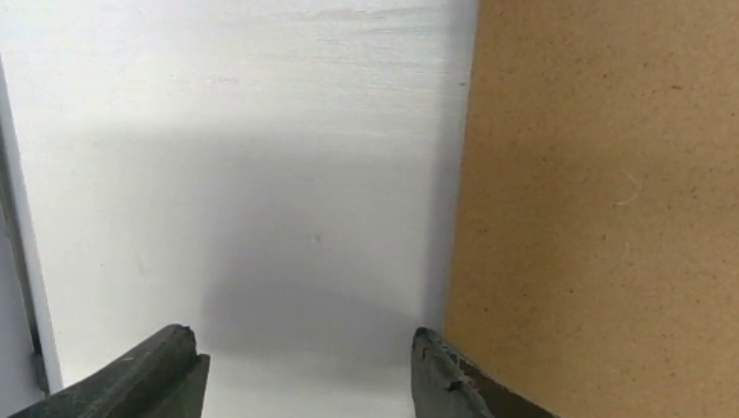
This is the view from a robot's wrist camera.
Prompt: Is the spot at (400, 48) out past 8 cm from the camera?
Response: Yes.

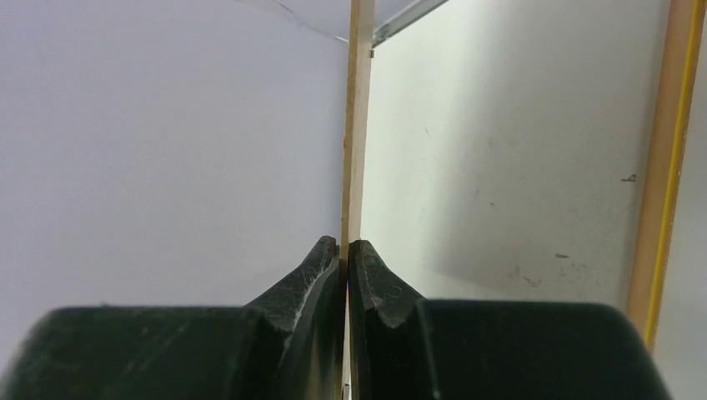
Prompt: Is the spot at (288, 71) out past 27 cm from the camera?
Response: Yes.

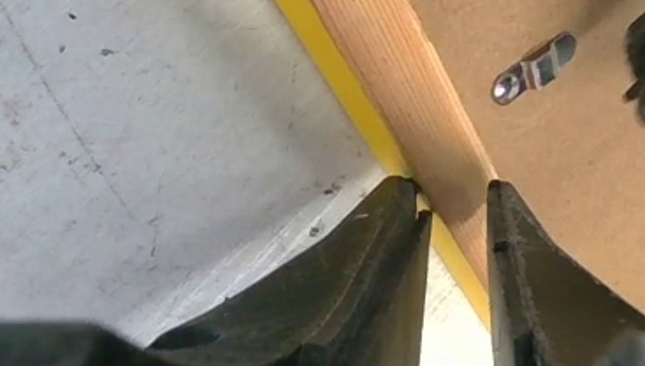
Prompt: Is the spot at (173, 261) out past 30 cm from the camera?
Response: No.

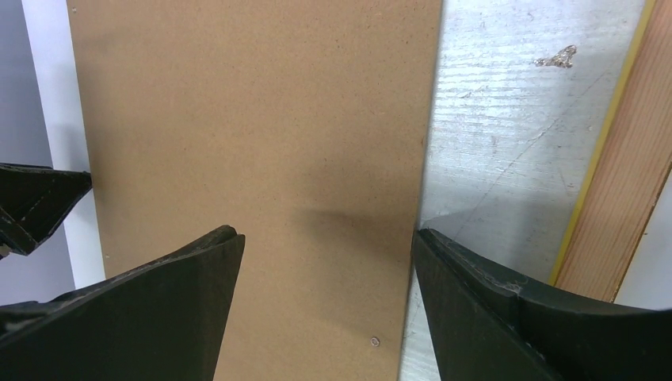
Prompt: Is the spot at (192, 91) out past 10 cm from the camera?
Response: Yes.

